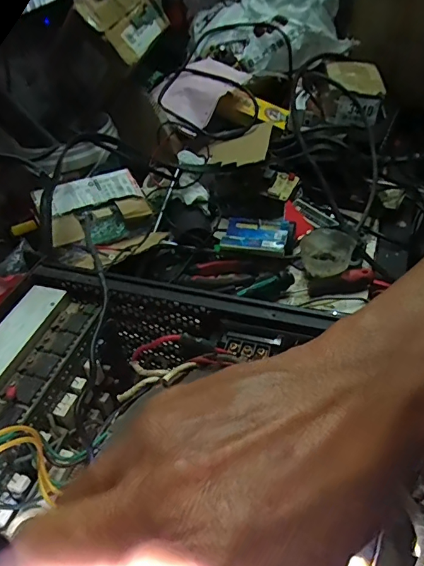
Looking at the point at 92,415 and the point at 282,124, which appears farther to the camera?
the point at 282,124

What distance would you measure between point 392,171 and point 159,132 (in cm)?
38.2

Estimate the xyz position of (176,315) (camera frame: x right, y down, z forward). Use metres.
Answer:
(-0.030, 0.029, 0.380)

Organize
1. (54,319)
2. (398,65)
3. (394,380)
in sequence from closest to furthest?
(394,380)
(54,319)
(398,65)

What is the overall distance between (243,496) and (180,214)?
0.50 m

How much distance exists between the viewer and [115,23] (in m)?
0.60

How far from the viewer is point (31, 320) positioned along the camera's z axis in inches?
13.81

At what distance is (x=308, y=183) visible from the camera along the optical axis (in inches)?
25.49

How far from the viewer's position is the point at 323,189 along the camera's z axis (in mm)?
632

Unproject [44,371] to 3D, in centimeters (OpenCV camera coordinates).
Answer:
(-12.5, 6.6, 32.4)

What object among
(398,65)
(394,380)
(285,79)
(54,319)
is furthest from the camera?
(398,65)

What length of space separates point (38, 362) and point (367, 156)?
511mm

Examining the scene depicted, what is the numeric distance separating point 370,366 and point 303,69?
2.171ft

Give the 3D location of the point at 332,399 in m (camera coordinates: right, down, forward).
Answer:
(0.043, 0.042, 0.153)

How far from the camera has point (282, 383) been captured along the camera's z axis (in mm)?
159

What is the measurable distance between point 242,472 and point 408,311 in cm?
9.9

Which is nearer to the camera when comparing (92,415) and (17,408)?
(17,408)

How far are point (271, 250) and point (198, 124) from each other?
261 mm

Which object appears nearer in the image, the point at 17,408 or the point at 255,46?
the point at 17,408

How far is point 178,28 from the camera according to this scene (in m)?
0.81

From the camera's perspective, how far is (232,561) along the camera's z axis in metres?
0.11

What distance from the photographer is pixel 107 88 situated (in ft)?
2.04

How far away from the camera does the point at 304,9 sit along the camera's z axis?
76.7cm
